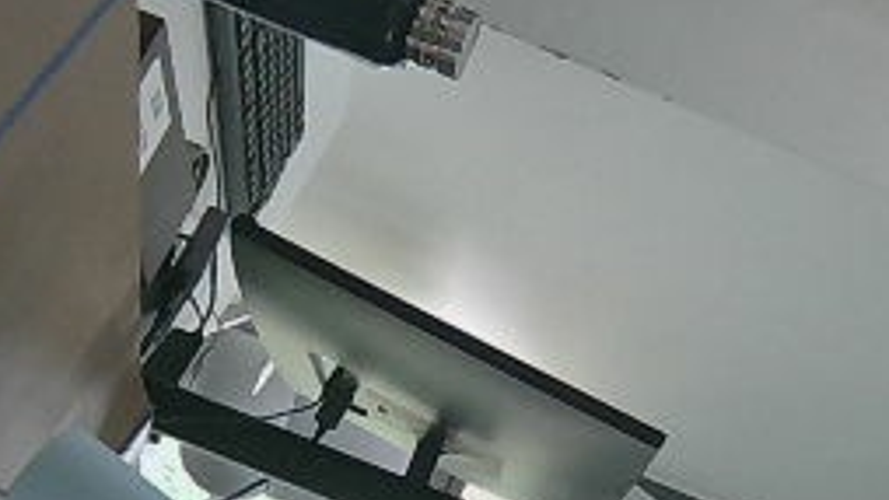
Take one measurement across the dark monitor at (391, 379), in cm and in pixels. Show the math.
Physical size ≈ 31.5 cm
Edges: (246, 305), (620, 497)
Size in the image = sqrt((620 - 246)^2 + (497 - 305)^2) = 420 px
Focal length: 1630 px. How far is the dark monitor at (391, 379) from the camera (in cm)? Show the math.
Depth = focal length * physical size / size in the image = 1630 * 31.5 / 420 = 122.2 cm
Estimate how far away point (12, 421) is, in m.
0.91
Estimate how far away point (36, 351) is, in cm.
90.1
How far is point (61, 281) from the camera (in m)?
0.89
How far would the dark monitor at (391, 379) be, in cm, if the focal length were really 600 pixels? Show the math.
Depth = focal length * physical size / size in the image = 600 * 31.5 / 420 = 45.0 cm
